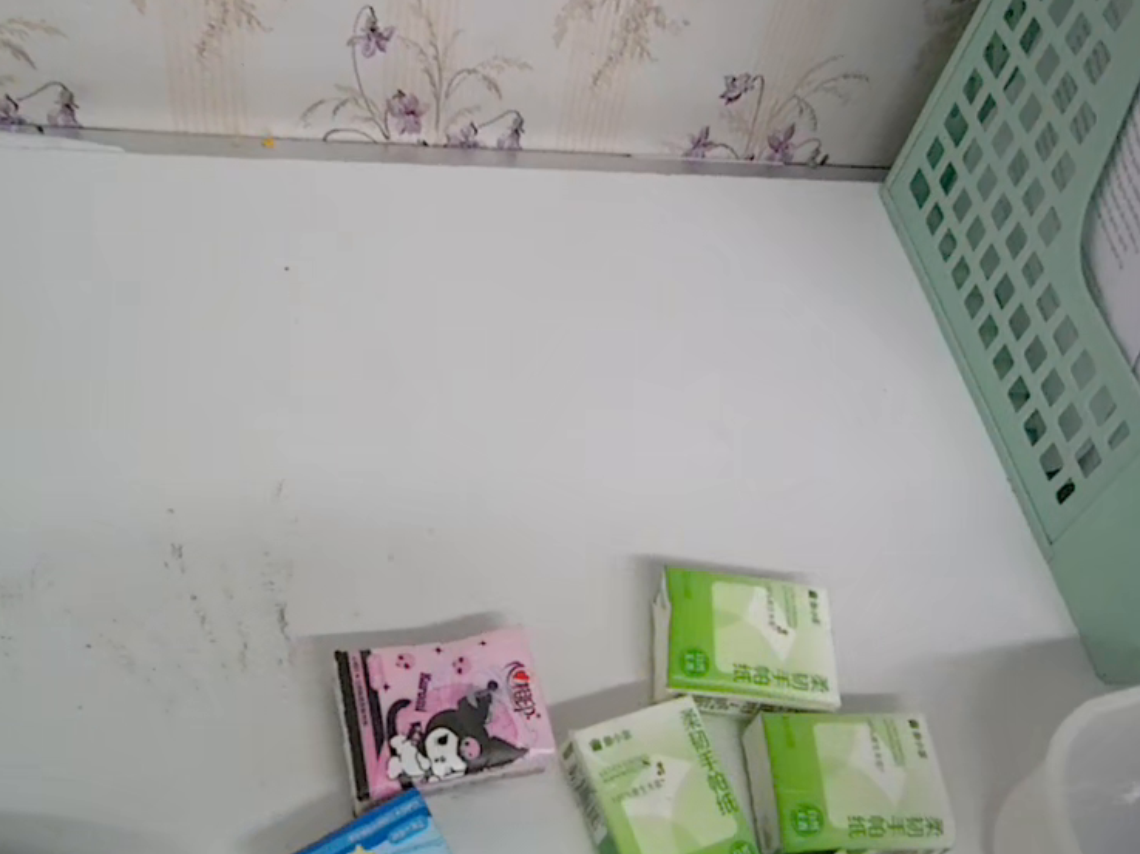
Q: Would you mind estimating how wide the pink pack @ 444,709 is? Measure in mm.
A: 49 mm wide.
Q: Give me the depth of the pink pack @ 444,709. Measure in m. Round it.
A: 0.38 m, roughly.
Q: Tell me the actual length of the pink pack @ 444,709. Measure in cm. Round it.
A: Looks like 7 cm.
